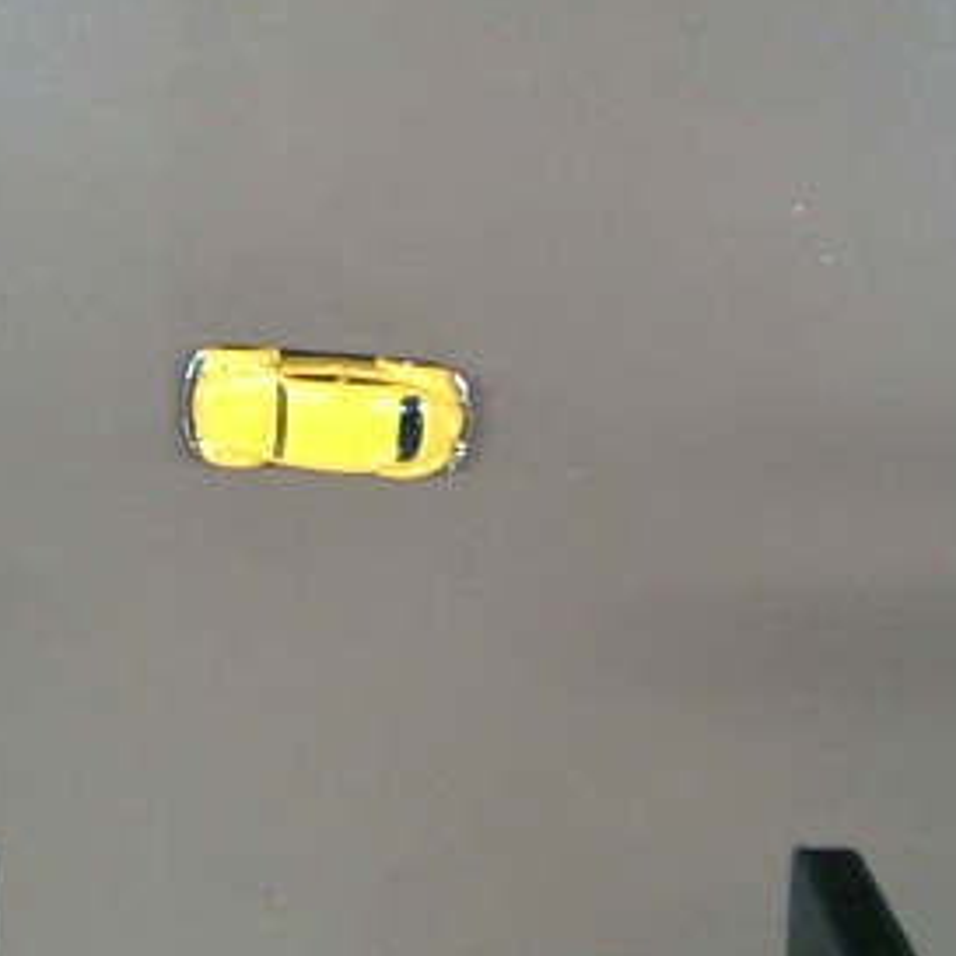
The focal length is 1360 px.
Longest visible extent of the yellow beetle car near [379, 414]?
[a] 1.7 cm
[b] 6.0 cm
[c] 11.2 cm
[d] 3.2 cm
c
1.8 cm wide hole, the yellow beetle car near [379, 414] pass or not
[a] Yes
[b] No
b
